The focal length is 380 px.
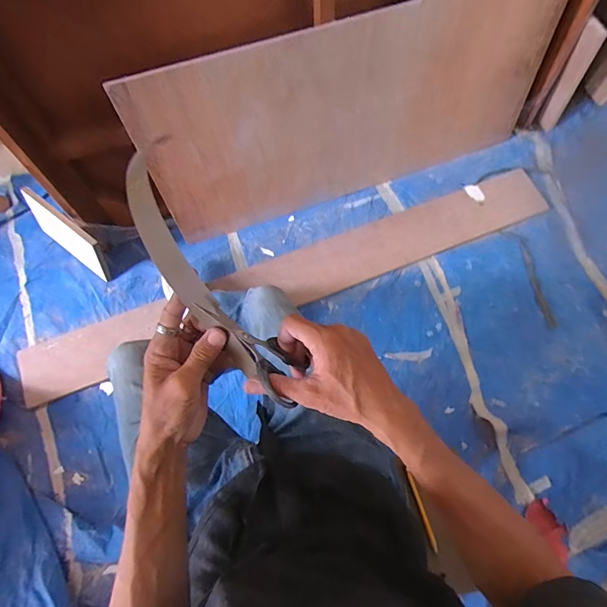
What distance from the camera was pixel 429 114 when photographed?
1188 millimetres

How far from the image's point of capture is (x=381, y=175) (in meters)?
1.310

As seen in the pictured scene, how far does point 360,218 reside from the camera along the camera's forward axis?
1.290 metres

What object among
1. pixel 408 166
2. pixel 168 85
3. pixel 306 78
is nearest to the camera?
pixel 168 85

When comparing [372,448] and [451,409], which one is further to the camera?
[451,409]

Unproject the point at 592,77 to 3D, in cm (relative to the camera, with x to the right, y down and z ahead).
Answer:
(99.2, -77.5, 130.6)

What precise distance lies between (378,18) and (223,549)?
45.00 inches

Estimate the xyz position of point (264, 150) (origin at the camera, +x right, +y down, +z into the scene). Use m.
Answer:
(-0.117, -0.456, 1.138)

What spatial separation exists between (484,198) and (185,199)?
98.3 cm

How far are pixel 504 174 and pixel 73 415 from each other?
157.7 centimetres

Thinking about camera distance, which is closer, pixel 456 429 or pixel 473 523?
pixel 473 523

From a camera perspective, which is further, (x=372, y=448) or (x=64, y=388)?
(x=64, y=388)

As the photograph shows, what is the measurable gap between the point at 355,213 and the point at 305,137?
30.2cm

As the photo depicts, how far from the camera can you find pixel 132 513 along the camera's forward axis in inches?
13.45

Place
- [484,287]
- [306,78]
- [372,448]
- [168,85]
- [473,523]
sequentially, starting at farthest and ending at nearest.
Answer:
[484,287] > [306,78] > [168,85] > [372,448] > [473,523]

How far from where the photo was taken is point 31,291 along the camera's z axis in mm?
1157

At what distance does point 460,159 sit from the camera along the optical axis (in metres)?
1.350

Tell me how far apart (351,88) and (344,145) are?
0.174 metres

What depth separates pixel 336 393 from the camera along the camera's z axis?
33.3 cm

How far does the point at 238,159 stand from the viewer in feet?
3.692

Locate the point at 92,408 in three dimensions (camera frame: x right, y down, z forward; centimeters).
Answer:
(-58.8, 29.2, 106.1)

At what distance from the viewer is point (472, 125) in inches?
50.12

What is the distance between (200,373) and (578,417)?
1.129m
